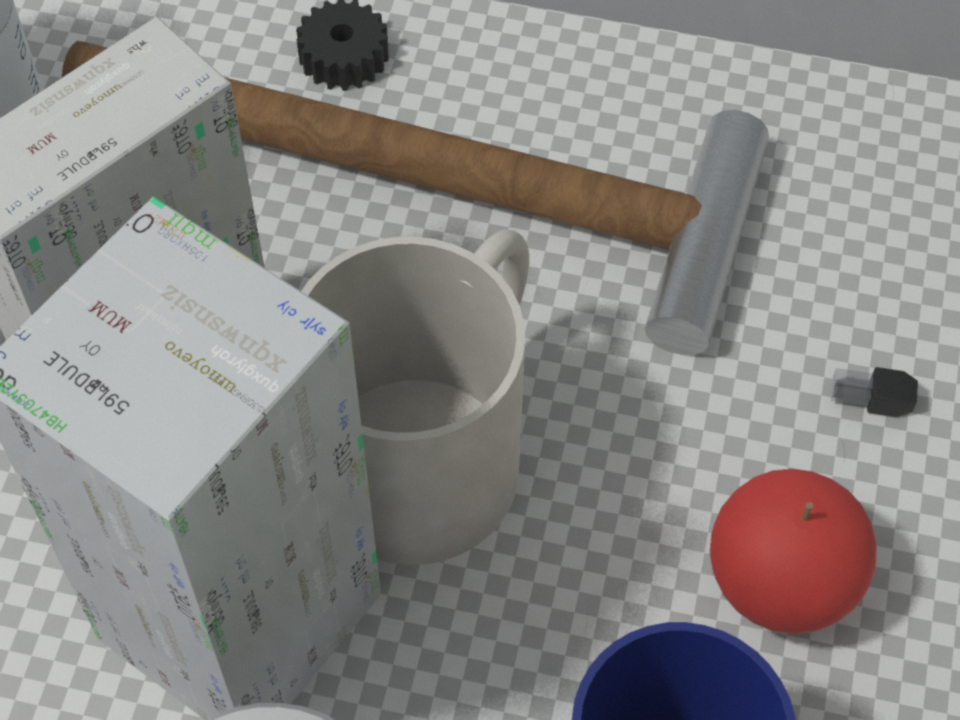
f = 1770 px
The camera sees the gear near (x=342, y=44) at a depth of 78.9 cm.
The box near (x=196, y=462) is at a depth of 47.8 cm.
The distance separating the gear near (x=342, y=44) and the hammer near (x=542, y=188) is roughly 12.2 cm.
